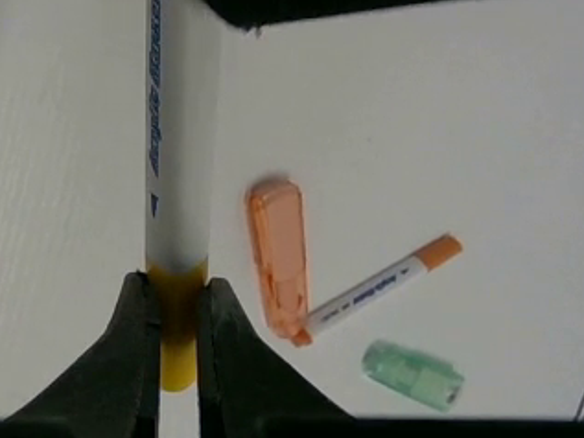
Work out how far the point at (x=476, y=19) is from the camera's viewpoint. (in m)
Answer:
0.412
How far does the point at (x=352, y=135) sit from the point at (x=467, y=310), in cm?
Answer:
16.3
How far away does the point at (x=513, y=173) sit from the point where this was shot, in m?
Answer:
0.471
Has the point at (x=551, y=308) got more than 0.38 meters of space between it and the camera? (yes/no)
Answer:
Yes
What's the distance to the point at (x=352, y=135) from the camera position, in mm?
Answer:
381
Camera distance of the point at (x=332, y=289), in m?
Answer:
0.405
